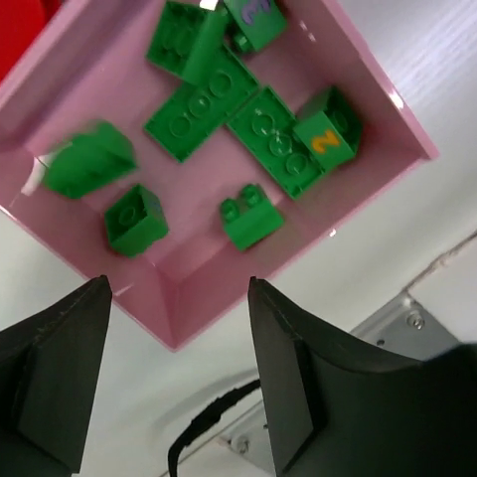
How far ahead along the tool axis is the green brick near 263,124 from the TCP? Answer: Estimated 0.113 meters.
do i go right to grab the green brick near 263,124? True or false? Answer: true
